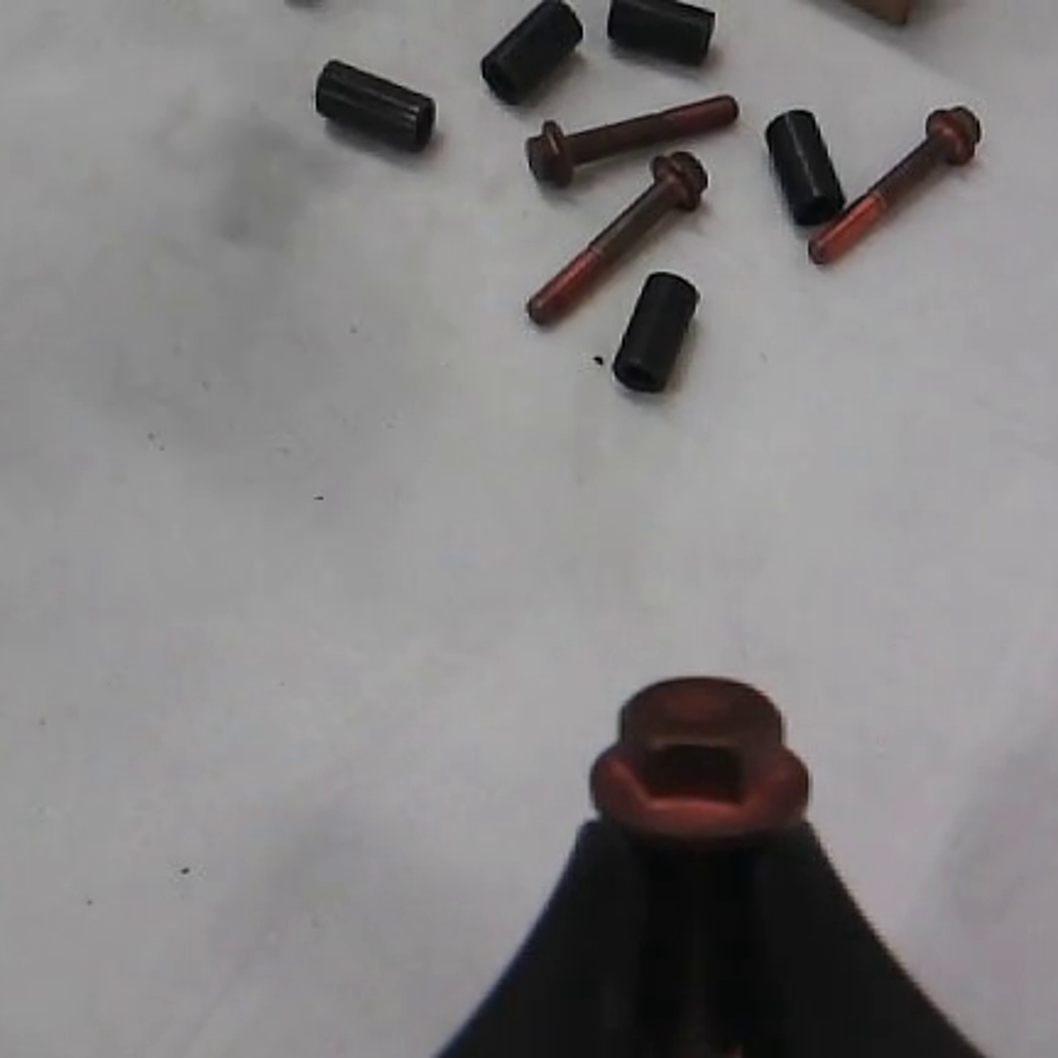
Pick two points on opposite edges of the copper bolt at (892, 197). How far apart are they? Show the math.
Actual size ≈ 7.2 cm
Endpoints: (830, 262), (973, 114)
Apparent size = √((973 − 830)² + (262 − 114)²) = 206 px
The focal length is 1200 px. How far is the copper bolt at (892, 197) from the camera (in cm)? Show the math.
Distance = focal length × actual size / apparent size = 1200 × 7.2 / 206 = 41.9 cm
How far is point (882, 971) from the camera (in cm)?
9.0
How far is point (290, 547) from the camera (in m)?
0.354
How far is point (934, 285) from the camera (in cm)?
41.3
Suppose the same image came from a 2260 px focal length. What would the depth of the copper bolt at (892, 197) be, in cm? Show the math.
Distance = focal length × actual size / apparent size = 2260 × 7.2 / 206 = 79.0 cm
